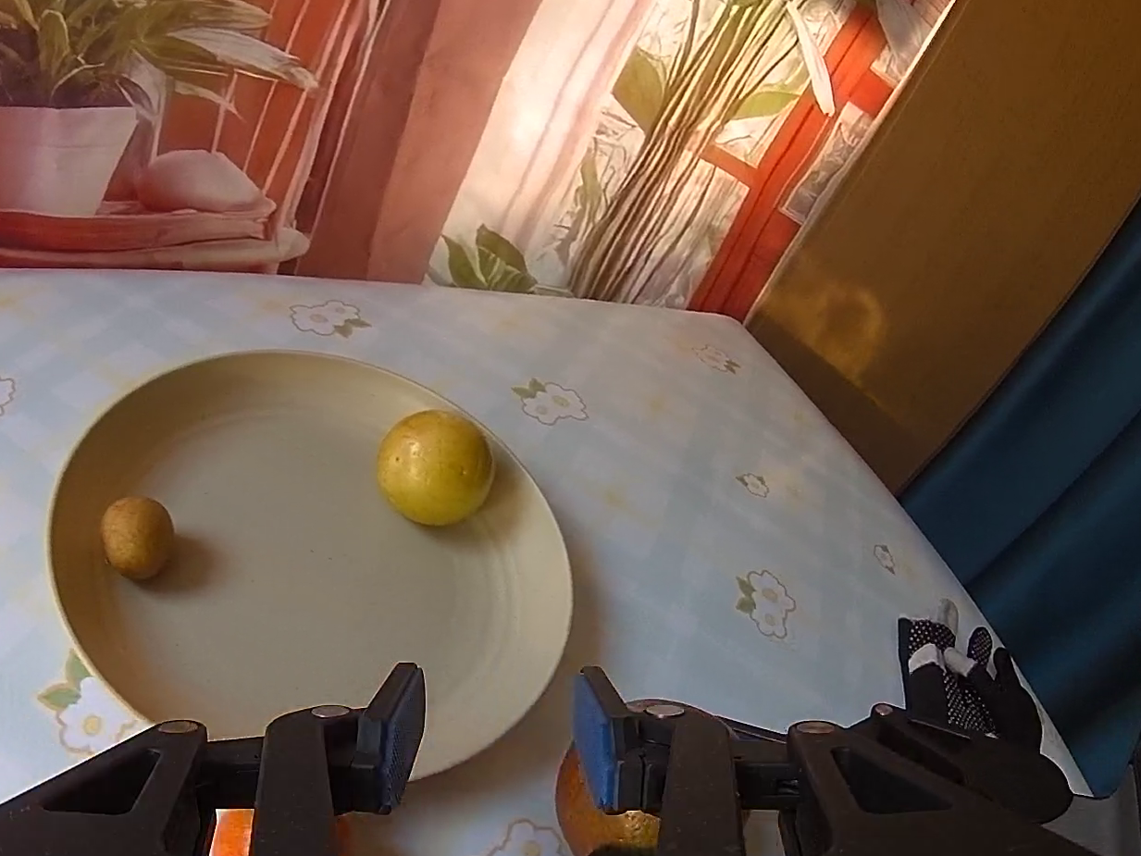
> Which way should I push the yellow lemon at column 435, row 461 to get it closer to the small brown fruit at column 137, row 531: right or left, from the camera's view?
Left.
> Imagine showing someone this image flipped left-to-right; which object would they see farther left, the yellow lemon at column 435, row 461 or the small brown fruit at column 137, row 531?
The yellow lemon.
